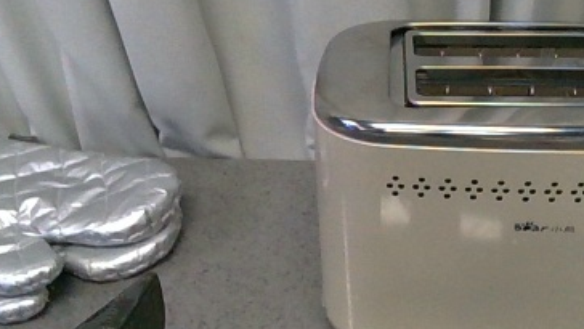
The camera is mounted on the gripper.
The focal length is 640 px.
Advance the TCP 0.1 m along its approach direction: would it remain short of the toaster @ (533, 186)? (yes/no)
yes
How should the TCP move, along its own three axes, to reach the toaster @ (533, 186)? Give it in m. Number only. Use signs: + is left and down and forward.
[-0.079, 0.112, 0.198]
